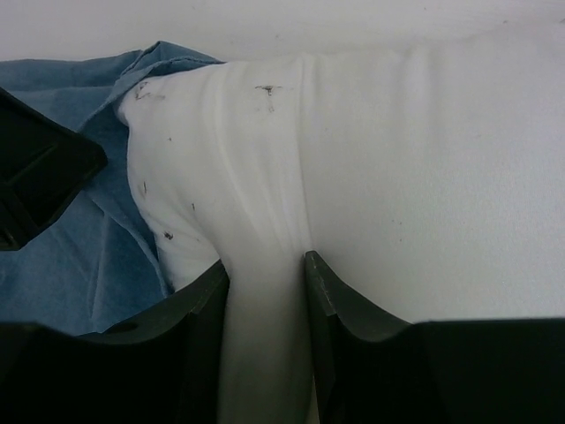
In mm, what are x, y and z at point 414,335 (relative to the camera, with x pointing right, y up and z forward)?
(13, -12, 34)

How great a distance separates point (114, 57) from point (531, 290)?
1.322ft

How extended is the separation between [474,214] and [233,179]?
124mm

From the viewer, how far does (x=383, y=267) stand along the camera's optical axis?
6.93 inches

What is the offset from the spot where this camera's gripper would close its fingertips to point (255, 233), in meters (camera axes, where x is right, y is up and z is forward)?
(-0.008, 0.011, 0.006)

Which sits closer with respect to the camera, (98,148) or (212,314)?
(212,314)

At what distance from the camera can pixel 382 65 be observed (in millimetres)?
210

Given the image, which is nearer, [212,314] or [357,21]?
[212,314]

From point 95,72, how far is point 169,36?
0.274 feet

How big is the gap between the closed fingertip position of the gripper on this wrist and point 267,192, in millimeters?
36

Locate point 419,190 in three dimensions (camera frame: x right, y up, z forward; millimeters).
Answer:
(71, 13, 183)

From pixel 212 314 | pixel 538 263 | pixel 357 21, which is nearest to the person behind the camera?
pixel 212 314

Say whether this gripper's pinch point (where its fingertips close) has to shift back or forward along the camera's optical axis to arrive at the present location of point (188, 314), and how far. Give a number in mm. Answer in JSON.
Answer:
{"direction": "back", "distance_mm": 68}

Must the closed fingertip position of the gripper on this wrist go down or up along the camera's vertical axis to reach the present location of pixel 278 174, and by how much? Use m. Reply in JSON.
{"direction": "up", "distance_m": 0.039}

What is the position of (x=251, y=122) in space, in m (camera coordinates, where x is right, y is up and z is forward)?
(-0.017, 0.047, 0.178)

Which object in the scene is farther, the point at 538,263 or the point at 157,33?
the point at 157,33

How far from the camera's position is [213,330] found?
0.09m

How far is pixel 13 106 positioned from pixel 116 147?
0.242 ft

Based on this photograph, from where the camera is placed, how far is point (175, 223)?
0.17 metres

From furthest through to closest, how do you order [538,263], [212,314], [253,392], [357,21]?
[357,21]
[538,263]
[253,392]
[212,314]

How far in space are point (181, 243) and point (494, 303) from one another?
15.9 cm

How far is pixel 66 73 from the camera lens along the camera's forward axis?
0.35m

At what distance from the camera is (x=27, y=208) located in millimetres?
149

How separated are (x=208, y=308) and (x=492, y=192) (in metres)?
0.16

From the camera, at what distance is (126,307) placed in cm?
22.8

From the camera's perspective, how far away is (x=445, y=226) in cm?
17.8

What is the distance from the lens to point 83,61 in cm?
36.2
